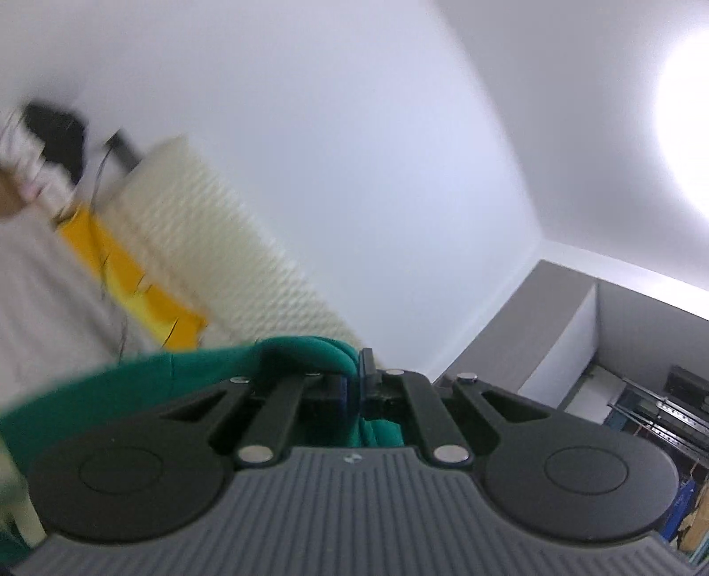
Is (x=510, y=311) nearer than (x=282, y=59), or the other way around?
(x=282, y=59)

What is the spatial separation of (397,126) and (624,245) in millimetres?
1659

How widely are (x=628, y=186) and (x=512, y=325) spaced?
1187mm

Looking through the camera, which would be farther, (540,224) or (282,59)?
(540,224)

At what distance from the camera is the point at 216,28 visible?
3.457 feet

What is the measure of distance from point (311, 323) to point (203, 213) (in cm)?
68.8

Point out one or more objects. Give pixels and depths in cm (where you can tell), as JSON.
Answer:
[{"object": "grey cabinet", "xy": [545, 324], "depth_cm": 189.7}, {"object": "yellow cloth", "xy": [132, 288], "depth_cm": 92.7}, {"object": "grey bedding", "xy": [40, 274]}, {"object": "cream quilted headboard", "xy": [212, 239], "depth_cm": 123.4}, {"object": "green sweatshirt", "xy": [132, 381]}]

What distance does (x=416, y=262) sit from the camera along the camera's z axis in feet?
5.821

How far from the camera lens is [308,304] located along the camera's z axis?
58.83 inches

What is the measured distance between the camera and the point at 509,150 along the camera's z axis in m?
1.930

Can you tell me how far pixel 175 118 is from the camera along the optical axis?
1.106m

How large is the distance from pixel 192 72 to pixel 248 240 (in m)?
0.787

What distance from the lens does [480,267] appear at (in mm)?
2013

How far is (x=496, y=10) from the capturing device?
1204 mm

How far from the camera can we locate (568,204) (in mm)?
1870

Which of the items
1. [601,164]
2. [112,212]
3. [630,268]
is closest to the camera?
[112,212]

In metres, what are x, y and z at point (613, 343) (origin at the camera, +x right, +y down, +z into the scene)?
(2.038, 0.532, 2.043)

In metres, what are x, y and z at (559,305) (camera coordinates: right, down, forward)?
(1.345, 0.193, 1.922)
